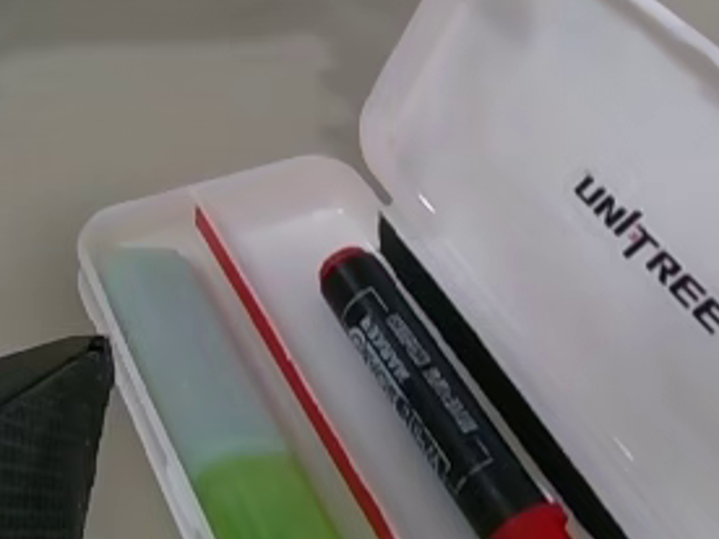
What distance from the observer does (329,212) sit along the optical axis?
1.011 feet

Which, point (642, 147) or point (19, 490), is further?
point (642, 147)

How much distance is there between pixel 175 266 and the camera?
274mm

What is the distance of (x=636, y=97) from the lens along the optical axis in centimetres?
24.1

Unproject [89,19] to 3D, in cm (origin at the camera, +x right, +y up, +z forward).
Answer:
(-10.0, 9.3, 38.1)

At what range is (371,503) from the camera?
0.229 m

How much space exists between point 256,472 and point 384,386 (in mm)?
40

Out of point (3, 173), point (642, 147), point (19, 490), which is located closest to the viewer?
point (19, 490)

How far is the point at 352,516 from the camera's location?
0.231 meters

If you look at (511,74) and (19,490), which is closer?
(19,490)

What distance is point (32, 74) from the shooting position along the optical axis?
14.04 inches

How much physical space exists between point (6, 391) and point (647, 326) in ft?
0.612

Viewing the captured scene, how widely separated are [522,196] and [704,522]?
0.306 feet

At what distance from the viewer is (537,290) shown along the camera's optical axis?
265mm

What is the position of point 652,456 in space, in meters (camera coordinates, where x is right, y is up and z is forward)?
(0.068, -0.044, 0.237)

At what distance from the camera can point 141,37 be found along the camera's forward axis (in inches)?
14.68

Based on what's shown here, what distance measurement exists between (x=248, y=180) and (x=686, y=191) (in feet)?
0.409

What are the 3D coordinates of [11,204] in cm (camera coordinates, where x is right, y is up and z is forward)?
(-10.5, 2.0, 31.1)

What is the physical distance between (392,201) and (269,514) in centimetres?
11.8

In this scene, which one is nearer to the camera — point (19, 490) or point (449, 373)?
point (19, 490)

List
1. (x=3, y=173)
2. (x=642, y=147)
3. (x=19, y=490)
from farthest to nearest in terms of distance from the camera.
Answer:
(x=3, y=173), (x=642, y=147), (x=19, y=490)

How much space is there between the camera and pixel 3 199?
1.023 ft

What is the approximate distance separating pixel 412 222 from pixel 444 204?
0.037 ft
